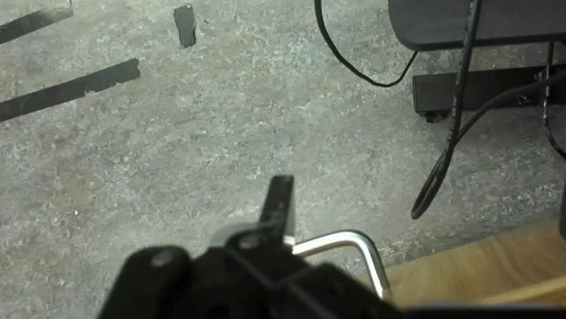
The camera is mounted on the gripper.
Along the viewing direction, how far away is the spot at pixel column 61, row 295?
about 49.4 inches

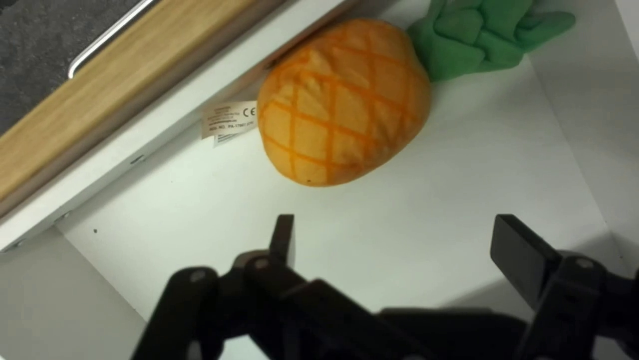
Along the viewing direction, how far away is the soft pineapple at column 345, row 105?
about 6.9 inches

